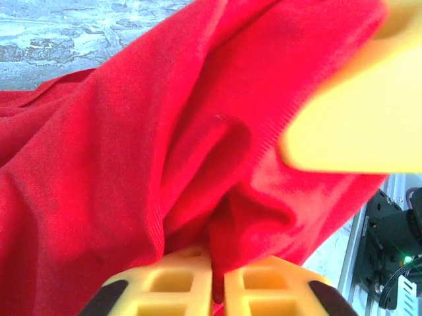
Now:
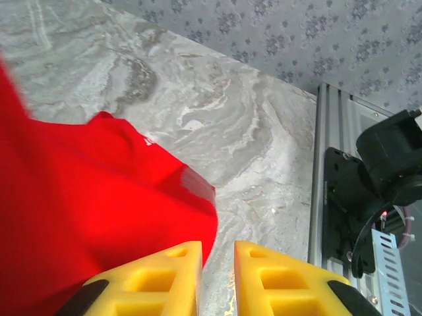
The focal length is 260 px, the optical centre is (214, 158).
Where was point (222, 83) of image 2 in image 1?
hidden
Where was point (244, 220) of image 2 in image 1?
hidden
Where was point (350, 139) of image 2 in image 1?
[394, 188]
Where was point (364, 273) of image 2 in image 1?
[387, 308]
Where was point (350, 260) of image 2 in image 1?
[377, 291]
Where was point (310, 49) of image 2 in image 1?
hidden
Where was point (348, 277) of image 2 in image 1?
[370, 305]
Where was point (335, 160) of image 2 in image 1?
[379, 201]
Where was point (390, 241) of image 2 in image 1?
[411, 288]
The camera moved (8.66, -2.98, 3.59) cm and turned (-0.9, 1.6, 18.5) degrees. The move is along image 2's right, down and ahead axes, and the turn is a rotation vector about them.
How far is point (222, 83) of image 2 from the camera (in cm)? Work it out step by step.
Match in image 1: hidden, so can't triangulate
Depth by eye: about 47.8 cm
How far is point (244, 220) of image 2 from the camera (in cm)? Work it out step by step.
Match in image 1: hidden, so can't triangulate
Depth by eye: about 32.4 cm
